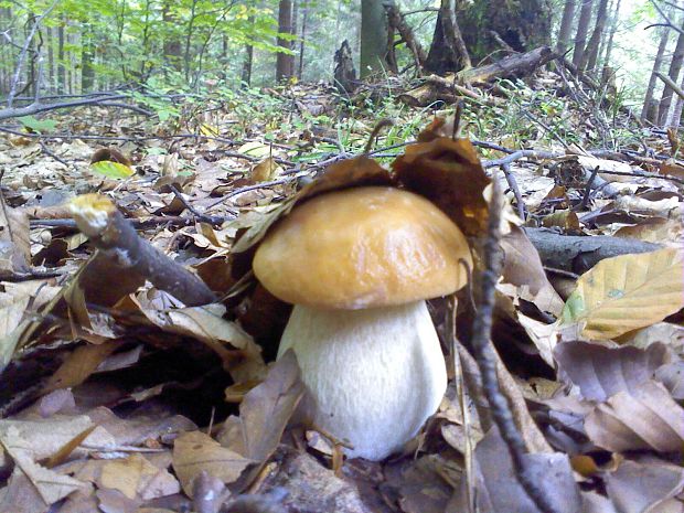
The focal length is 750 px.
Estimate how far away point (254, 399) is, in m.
0.32
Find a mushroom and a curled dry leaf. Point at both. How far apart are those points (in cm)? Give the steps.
Mushroom: pixel (365, 310), depth ≈ 32.1 cm
Curled dry leaf: pixel (319, 186), depth ≈ 31.6 cm
Offset in the image plane ≈ 5.6 cm
Depth offset = 32.1 - 31.6 = 0.5 cm
Straight-line distance = √(offset in the image plane² + depth offset²) = √(5.6² + 0.5²) = 5.6 cm
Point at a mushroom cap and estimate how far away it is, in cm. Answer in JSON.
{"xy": [363, 250], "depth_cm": 28.5}
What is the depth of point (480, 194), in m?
0.32
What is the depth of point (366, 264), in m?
0.28
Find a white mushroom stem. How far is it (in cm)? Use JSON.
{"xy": [369, 372], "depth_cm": 32.7}
